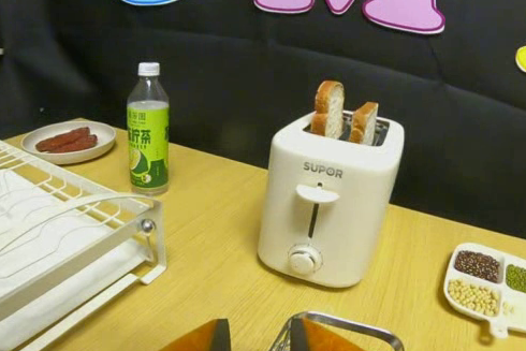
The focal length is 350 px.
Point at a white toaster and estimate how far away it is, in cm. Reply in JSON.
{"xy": [330, 176], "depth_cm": 30.1}
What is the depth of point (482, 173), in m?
0.586
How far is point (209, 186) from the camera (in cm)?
56.3
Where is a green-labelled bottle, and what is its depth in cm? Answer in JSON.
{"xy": [149, 104], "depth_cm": 43.8}
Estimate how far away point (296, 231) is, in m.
0.339
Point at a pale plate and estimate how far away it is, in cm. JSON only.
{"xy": [58, 128], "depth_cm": 67.5}
